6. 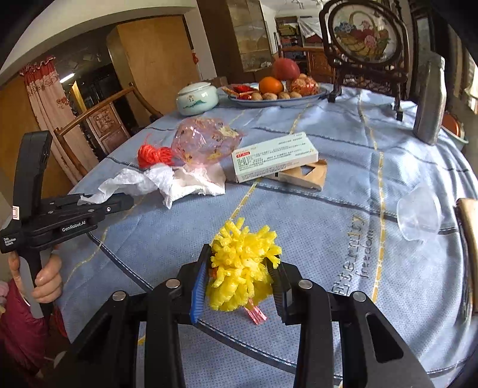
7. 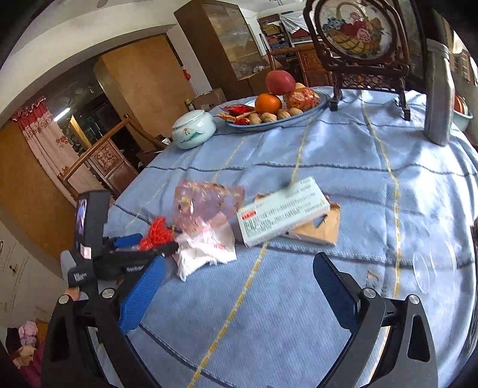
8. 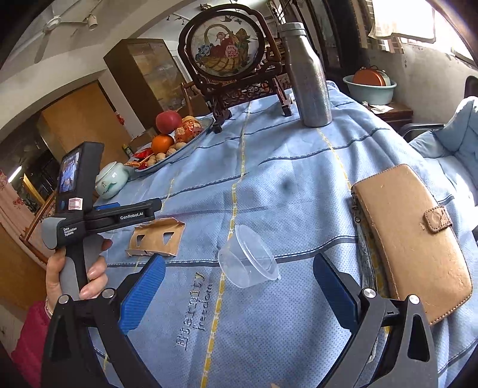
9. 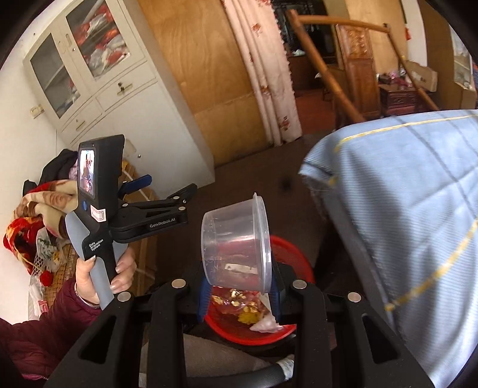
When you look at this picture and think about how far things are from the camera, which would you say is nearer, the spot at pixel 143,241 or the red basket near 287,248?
red basket near 287,248
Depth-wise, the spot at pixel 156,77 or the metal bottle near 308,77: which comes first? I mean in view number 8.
metal bottle near 308,77
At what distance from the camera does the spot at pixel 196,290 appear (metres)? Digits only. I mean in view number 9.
0.078
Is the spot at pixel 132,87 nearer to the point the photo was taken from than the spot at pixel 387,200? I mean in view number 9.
No
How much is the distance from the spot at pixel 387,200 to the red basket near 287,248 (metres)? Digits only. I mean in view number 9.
0.235
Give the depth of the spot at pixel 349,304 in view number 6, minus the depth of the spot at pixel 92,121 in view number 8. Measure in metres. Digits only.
-1.548
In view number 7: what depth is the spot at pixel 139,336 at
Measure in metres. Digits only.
0.169
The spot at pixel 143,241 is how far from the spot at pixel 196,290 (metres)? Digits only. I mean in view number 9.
1.100
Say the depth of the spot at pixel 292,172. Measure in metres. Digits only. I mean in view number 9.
1.279
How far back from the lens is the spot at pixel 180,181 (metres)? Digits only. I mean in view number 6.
0.216
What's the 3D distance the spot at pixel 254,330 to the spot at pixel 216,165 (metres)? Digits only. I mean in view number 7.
0.325
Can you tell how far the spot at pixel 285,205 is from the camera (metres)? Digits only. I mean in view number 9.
1.110
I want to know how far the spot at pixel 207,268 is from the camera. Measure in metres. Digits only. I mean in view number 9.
0.091
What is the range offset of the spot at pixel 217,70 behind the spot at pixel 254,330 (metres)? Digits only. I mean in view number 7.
1.780
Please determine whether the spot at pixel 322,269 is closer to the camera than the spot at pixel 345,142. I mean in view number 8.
Yes
